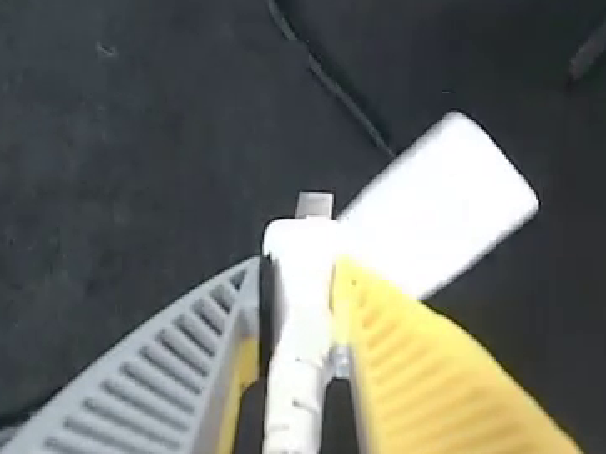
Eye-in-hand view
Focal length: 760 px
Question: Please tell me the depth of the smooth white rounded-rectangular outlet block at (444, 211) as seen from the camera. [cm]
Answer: 20.6 cm

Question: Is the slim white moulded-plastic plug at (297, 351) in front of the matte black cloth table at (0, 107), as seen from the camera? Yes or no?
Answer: yes

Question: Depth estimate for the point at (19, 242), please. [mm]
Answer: 212 mm

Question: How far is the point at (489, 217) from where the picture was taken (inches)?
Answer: 8.2 in

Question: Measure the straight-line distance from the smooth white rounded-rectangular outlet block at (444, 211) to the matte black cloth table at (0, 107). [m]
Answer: 0.123 m

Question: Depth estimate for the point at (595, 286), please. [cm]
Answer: 24.5 cm

